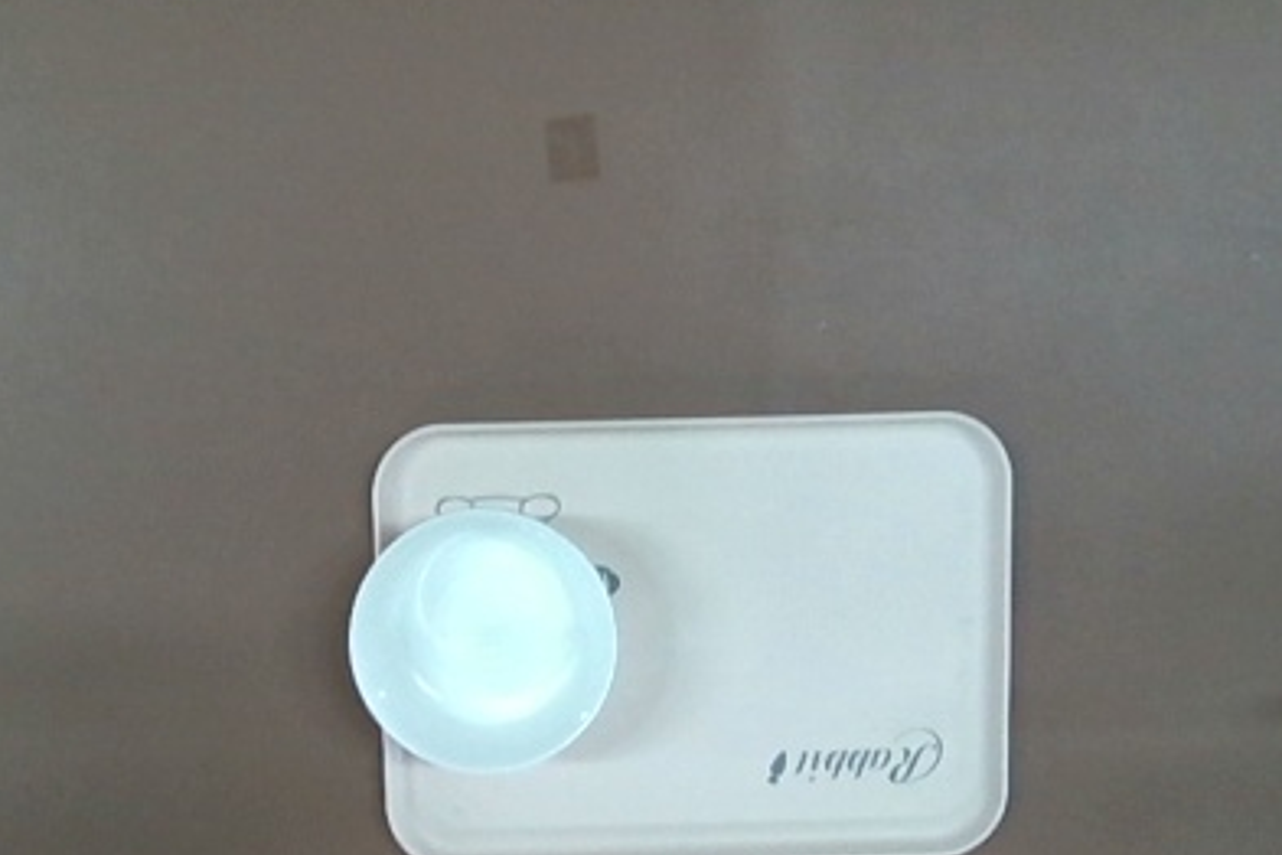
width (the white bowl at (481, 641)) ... 12.0 cm
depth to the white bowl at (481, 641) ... 60.2 cm
